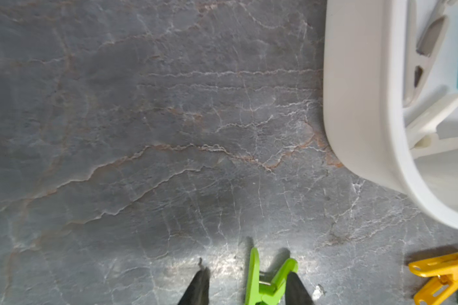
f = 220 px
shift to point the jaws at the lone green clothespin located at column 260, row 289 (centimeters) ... right by 1, then down by 4
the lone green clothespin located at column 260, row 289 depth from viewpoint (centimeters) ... 13
